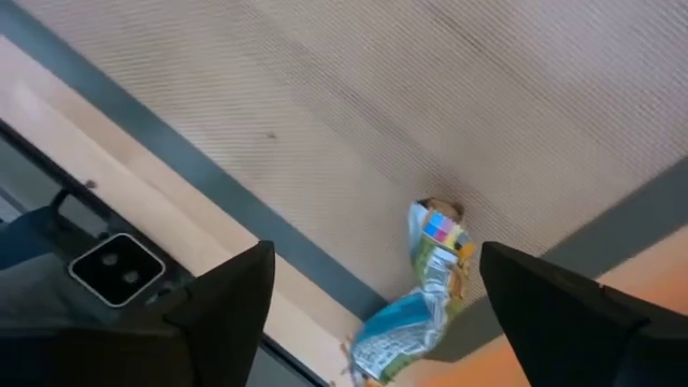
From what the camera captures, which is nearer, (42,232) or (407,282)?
(407,282)

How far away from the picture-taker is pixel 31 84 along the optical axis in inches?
8.99

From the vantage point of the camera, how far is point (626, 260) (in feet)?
0.51

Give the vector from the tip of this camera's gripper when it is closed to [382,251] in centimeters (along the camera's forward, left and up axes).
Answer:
(8.5, -1.0, -1.3)

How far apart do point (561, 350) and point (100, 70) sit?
257 millimetres

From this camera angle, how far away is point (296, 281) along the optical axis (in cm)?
22.6

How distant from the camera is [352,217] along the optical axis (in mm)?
192

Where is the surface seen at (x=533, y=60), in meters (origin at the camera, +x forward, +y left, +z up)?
(0.135, -0.073, 0.052)

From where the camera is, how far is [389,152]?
16.9 cm

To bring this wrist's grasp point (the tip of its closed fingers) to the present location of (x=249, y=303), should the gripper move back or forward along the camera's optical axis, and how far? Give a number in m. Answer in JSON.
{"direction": "back", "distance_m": 0.026}

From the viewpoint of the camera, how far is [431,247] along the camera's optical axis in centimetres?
15.0

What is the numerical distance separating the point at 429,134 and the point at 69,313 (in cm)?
23.3

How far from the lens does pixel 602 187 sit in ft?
0.48

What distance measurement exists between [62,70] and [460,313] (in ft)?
0.92

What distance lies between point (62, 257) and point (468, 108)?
0.26 metres

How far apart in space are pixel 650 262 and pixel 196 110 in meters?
0.24

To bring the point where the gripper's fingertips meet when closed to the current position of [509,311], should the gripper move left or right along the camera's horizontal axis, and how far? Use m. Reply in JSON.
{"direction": "right", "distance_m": 0.033}

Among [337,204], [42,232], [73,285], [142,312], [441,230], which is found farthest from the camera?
[42,232]

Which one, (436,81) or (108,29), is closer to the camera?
(436,81)

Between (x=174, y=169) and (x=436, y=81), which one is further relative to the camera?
(x=174, y=169)

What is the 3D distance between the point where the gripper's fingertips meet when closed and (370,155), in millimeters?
74

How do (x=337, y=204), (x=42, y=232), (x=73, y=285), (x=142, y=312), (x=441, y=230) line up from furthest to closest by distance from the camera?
(x=42, y=232) > (x=73, y=285) > (x=337, y=204) > (x=441, y=230) > (x=142, y=312)

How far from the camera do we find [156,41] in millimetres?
185

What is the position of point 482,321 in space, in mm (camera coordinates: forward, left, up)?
(193, -76, -71)

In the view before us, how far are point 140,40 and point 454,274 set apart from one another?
203 millimetres

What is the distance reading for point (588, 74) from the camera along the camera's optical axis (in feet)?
0.43

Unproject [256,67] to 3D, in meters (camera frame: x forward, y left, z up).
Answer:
(0.173, 0.044, 0.064)
